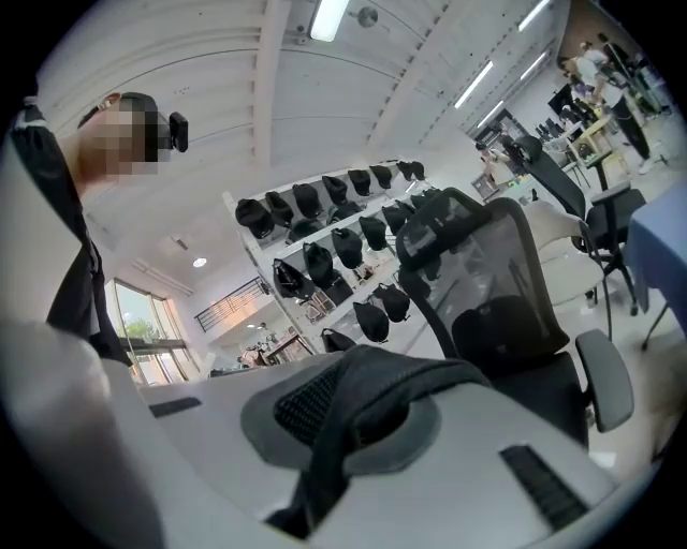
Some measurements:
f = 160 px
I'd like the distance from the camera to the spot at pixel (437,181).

427.7 centimeters

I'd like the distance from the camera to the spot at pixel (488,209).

37.0 centimeters

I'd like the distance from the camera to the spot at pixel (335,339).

69.8 centimeters

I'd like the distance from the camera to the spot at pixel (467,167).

360.7 centimeters

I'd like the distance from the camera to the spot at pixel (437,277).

59.2 centimeters

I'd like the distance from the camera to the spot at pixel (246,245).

82.0 centimeters

